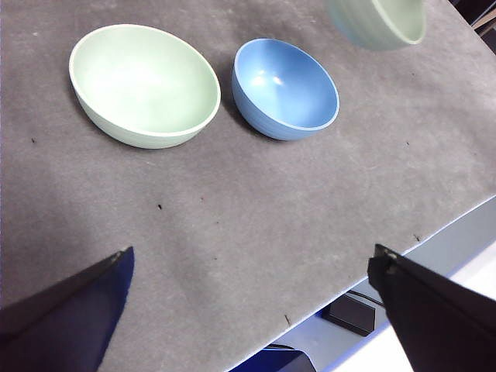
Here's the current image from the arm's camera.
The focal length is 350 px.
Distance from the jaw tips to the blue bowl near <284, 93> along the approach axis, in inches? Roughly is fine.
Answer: ~14 in
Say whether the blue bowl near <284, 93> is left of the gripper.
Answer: no
